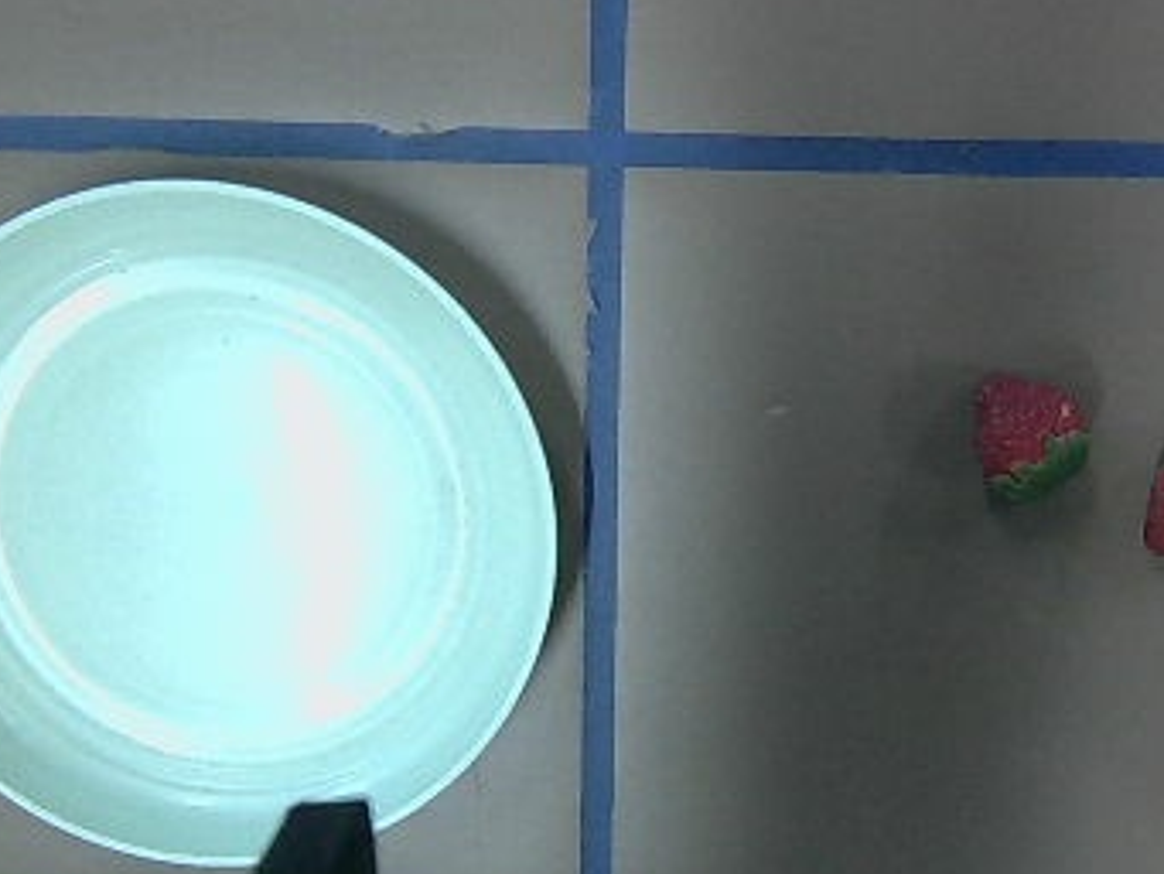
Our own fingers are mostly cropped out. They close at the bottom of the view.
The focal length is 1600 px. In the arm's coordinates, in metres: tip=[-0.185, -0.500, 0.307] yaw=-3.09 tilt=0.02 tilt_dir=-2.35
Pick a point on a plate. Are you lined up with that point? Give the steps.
Plate: pixel (206, 530)
Where the gripper would land: (784, 392)
Offset right in the image ≈ -0.168 m
Offset up in the image ≈ -0.038 m
Image right, in the arm's axes = (cos(yaw), sin(yaw)) = (cos(-3.09), sin(-3.09)) = (-0.999, -0.052)
Image up, in the arm's axes = (-sin(yaw), cos(yaw)) = (0.052, -0.999)
Move = offset right × image right + offset up × image up = -0.168 × (-0.999, -0.052) + (-0.038) × (0.052, -0.999) = (0.166, 0.047) m
Goal = tip + move = (-0.185, -0.500) + (0.166, 0.047) = (-0.019, -0.453) m
Length of the move = √(0.166² + 0.047²) = 0.173 m
Lined up (within 0.02 m)? 0.173 ≥ 0.02, so no
